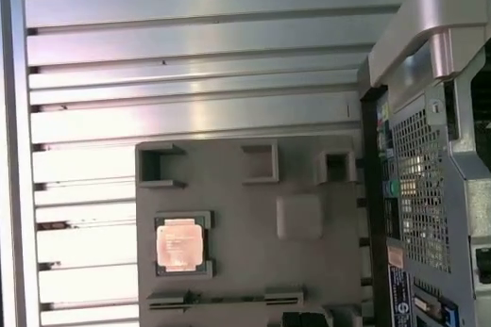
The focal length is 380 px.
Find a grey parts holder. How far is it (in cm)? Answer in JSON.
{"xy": [246, 241], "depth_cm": 36.6}
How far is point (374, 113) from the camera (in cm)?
36.2
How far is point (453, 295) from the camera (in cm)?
23.1
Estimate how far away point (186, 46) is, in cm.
38.0
